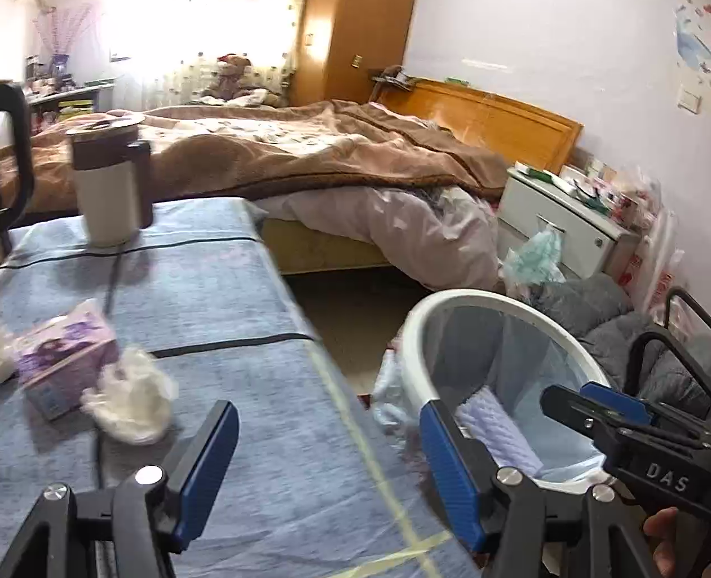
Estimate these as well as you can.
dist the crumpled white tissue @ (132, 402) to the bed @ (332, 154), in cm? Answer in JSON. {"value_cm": 81.7}
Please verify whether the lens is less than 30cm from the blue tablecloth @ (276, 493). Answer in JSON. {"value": true}
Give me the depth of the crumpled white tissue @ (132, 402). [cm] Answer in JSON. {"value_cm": 14.5}
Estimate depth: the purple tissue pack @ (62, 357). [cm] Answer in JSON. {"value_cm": 14.4}
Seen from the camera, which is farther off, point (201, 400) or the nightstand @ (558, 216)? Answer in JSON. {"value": "nightstand @ (558, 216)"}
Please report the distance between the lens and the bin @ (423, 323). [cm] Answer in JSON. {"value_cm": 29.9}
